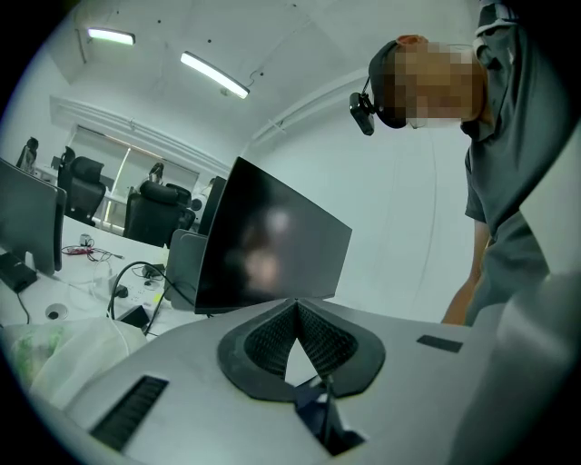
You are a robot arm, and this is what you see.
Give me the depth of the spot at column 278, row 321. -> 8.2 centimetres.
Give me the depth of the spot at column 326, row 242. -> 51.4 centimetres.
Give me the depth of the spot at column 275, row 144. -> 257.6 centimetres.
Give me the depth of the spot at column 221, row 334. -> 5.7 centimetres.
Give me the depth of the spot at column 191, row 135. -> 182.8 centimetres.
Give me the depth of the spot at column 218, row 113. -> 196.8 centimetres.
